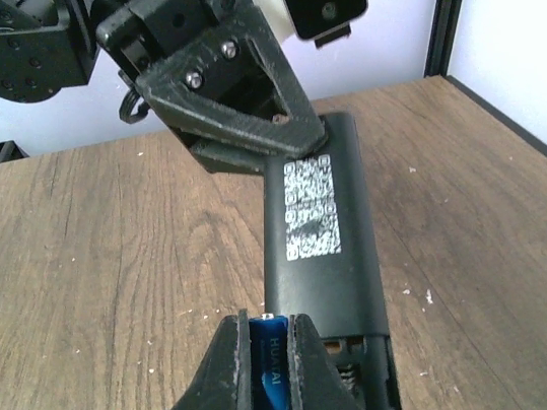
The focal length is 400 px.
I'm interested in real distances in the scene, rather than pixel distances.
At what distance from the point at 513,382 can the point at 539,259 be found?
0.134 m

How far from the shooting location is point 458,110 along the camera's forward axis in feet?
1.880

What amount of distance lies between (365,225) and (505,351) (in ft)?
0.848

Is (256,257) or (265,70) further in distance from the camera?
(256,257)

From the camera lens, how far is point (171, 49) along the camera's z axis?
181mm

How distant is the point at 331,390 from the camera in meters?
0.061

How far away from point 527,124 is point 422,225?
0.920 feet

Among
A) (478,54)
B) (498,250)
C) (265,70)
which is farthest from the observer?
(478,54)

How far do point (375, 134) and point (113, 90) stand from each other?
403mm

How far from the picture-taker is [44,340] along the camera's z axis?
0.357 meters

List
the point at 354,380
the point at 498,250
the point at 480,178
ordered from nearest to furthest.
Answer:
the point at 354,380 → the point at 498,250 → the point at 480,178

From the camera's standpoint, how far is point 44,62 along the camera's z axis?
22.6 centimetres

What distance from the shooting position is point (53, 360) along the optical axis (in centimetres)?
34.2

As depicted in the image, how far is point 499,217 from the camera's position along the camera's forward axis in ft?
1.360

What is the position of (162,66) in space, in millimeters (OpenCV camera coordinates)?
(-50, -63, 178)

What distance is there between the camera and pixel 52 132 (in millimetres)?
632

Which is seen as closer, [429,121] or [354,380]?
[354,380]

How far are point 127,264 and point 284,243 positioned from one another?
1.056 feet

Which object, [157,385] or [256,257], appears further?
[256,257]

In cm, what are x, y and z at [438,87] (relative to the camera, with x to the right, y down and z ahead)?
(26.6, -18.9, 62.6)

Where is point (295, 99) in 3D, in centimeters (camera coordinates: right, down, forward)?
(0.9, -4.3, 15.9)

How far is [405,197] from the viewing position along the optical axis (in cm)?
45.0

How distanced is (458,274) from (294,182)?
0.933 ft
